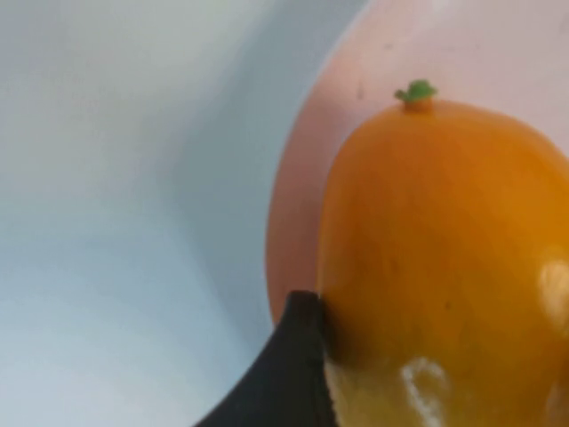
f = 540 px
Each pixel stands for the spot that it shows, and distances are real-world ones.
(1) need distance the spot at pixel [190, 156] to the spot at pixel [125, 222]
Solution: 34 mm
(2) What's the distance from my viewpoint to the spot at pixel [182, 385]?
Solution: 204 mm
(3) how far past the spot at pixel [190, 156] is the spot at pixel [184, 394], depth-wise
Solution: 38 mm
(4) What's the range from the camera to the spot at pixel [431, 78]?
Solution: 141 mm
